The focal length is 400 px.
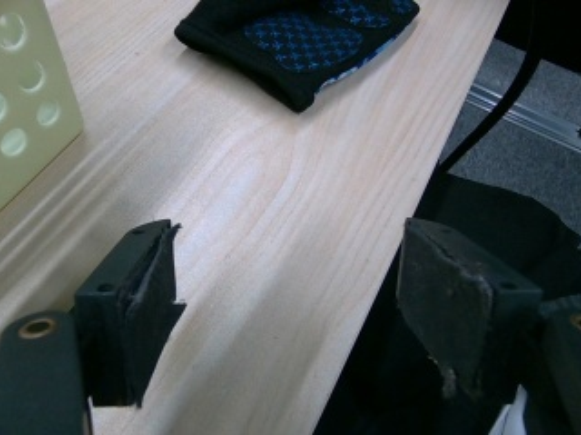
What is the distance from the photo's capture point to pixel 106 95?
15.8cm

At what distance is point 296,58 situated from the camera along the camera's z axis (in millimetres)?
170

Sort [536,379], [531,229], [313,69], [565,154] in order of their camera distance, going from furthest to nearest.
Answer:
1. [565,154]
2. [531,229]
3. [313,69]
4. [536,379]

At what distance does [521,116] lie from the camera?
1.197m

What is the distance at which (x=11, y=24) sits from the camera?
9.6cm

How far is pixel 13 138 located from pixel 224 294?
0.270ft

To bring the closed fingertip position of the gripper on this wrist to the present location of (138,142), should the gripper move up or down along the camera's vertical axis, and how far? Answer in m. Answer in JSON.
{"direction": "up", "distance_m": 0.037}

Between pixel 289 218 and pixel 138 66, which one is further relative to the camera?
pixel 138 66

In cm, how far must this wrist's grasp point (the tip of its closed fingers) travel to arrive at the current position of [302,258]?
2.8

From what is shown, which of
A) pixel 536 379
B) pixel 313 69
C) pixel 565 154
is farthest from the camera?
pixel 565 154

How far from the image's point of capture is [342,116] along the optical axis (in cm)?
17.5

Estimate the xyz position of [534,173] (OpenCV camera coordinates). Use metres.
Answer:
(0.646, -0.118, 1.098)

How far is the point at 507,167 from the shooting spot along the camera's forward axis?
109.1cm

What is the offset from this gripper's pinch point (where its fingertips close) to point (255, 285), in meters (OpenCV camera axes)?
(-0.012, 0.015, 0.019)

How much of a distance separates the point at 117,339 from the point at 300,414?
0.234 feet

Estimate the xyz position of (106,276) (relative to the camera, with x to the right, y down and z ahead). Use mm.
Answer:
(-34, 11, 70)

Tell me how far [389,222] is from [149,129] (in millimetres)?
101

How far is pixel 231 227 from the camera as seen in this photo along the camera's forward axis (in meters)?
0.141

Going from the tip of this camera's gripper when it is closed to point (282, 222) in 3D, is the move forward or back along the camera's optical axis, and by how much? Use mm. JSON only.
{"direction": "forward", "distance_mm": 32}

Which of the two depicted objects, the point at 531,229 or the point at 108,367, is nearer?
the point at 108,367

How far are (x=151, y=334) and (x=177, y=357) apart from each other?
4.2 cm

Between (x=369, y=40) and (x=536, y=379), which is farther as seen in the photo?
(x=369, y=40)

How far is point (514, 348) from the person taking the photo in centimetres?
7.0

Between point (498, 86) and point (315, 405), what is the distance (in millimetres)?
1368

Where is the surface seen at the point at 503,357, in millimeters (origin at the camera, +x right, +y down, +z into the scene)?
(36, 24, 71)

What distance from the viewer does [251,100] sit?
17.1 centimetres

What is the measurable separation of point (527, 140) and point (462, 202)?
1016 mm
